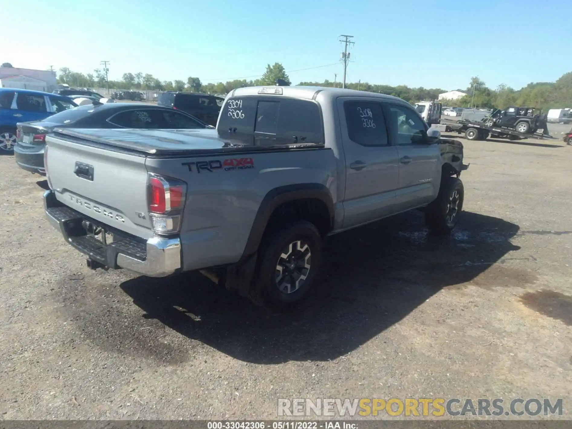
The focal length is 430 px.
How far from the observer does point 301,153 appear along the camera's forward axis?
12.4 feet

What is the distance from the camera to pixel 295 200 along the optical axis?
3.81 m

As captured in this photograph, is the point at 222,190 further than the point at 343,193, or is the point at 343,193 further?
the point at 343,193

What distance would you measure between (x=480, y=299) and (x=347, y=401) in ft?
7.35

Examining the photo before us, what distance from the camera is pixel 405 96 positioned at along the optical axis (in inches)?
1585

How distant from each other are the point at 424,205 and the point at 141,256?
13.8 ft

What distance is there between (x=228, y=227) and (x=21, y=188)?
6.71 m

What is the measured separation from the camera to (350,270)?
509 cm

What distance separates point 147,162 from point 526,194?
9756 mm

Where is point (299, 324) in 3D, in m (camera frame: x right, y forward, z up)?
(0.12, 3.79, -0.97)

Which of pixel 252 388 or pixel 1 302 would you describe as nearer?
pixel 252 388

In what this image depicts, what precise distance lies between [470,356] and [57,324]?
3392 mm

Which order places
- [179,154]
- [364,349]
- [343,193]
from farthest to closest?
[343,193], [364,349], [179,154]

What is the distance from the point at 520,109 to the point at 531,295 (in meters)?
24.7

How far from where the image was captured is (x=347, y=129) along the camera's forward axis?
4353mm

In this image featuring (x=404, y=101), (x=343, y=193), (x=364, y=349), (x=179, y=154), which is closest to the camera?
(x=179, y=154)

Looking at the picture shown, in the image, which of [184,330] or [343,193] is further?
[343,193]

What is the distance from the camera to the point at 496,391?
3010 millimetres

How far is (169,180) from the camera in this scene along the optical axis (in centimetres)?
284

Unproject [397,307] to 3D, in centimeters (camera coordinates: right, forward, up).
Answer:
(108, 417, -90)

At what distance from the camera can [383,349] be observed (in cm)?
345

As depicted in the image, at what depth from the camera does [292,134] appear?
4.52 metres

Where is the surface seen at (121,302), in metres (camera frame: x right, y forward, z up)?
(-1.54, 4.02, -0.82)
